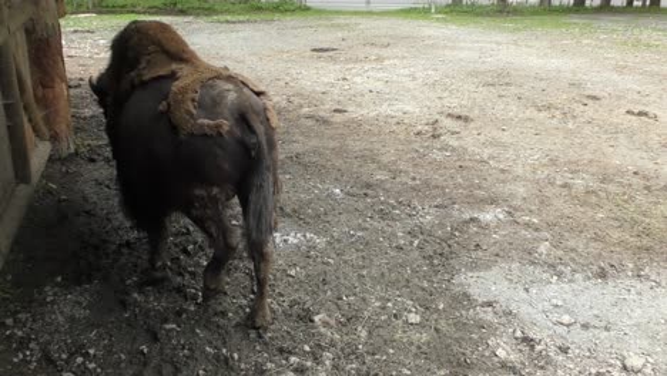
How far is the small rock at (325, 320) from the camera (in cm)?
443.4
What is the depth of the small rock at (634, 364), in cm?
415.6
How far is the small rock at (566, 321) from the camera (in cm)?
455.7
